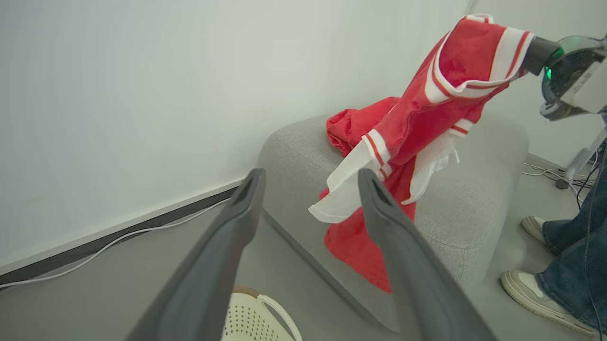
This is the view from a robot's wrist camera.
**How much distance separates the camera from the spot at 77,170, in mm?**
439

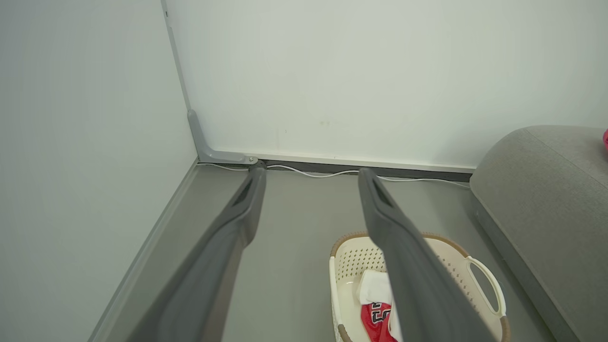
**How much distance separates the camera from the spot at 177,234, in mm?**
560

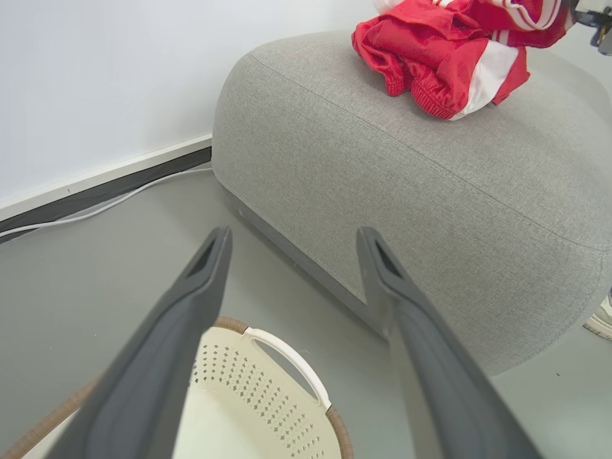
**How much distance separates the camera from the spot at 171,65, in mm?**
476

